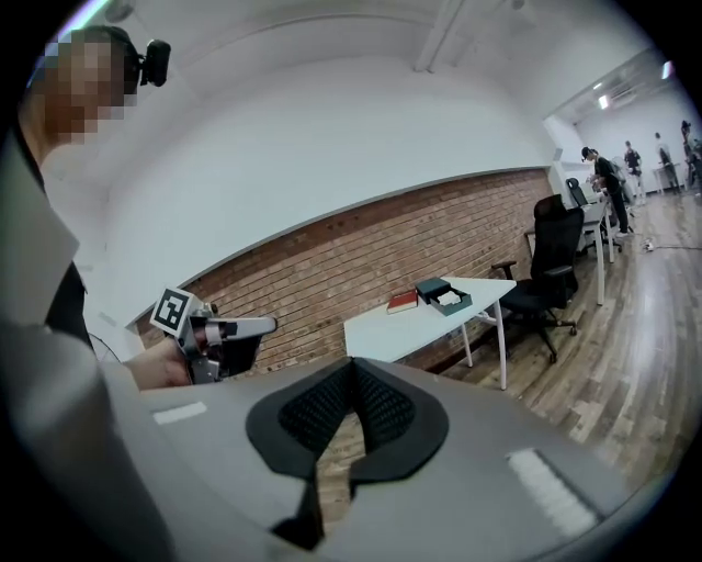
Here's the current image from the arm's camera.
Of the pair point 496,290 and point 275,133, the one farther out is point 275,133.
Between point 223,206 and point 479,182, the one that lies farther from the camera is point 479,182.
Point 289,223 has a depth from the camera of 923 millimetres.
